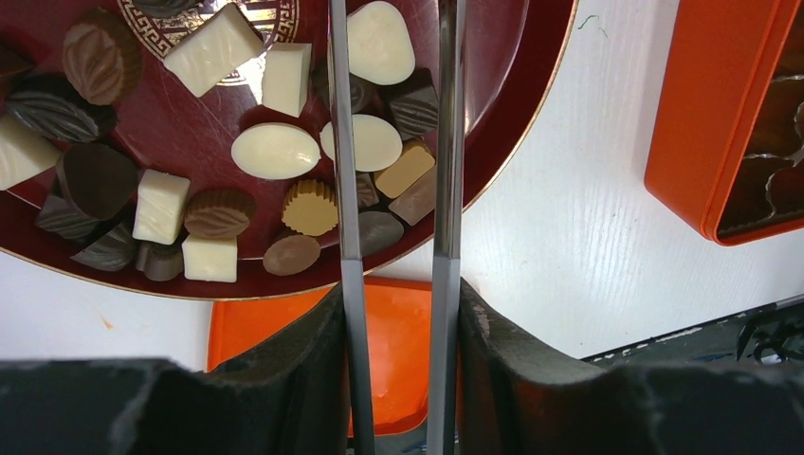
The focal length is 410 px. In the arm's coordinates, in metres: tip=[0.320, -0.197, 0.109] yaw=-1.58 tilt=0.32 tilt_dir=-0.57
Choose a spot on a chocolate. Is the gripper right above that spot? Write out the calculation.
Chocolate: pixel (45, 103)
Spot straight below the gripper: (403, 279)
Offset right in the image: about -0.132 m
Offset up in the image: about 0.049 m
Image right, in the arm's axes = (cos(yaw), sin(yaw)) = (cos(-1.58), sin(-1.58)) = (-0.009, -1.000)
Image up, in the arm's axes = (-sin(yaw), cos(yaw)) = (1.000, -0.009)
Move = offset right * image right + offset up * image up = -0.132 * (-0.009, -1.000) + 0.049 * (1.000, -0.009) = (0.050, 0.132) m
New position = tip + move = (0.320, -0.197) + (0.050, 0.132) = (0.370, -0.065) m
Length of the move = sqrt(0.050^2 + 0.132^2) = 0.141 m
Lined up (within 0.02 m)? 0.141 >= 0.02, so no
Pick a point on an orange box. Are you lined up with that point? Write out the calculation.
Orange box: pixel (729, 35)
Spot straight below the gripper: (403, 279)
Offset right in the image: about 0.162 m
Offset up in the image: about 0.066 m
Image right, in the arm's axes = (cos(yaw), sin(yaw)) = (cos(-1.58), sin(-1.58)) = (-0.009, -1.000)
Image up, in the arm's axes = (-sin(yaw), cos(yaw)) = (1.000, -0.009)
Move = offset right * image right + offset up * image up = 0.162 * (-0.009, -1.000) + 0.066 * (1.000, -0.009) = (0.065, -0.163) m
New position = tip + move = (0.320, -0.197) + (0.065, -0.163) = (0.385, -0.360) m
Length of the move = sqrt(0.065^2 + (-0.163)^2) = 0.175 m
Lined up (within 0.02 m)? 0.175 >= 0.02, so no
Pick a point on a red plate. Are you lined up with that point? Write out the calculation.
Red plate: pixel (176, 132)
Spot straight below the gripper: (403, 279)
Offset right in the image: about -0.093 m
Offset up in the image: about 0.028 m
Image right, in the arm's axes = (cos(yaw), sin(yaw)) = (cos(-1.58), sin(-1.58)) = (-0.009, -1.000)
Image up, in the arm's axes = (-sin(yaw), cos(yaw)) = (1.000, -0.009)
Move = offset right * image right + offset up * image up = -0.093 * (-0.009, -1.000) + 0.028 * (1.000, -0.009) = (0.029, 0.093) m
New position = tip + move = (0.320, -0.197) + (0.029, 0.093) = (0.349, -0.104) m
Length of the move = sqrt(0.029^2 + 0.093^2) = 0.097 m
Lined up (within 0.02 m)? 0.097 >= 0.02, so no
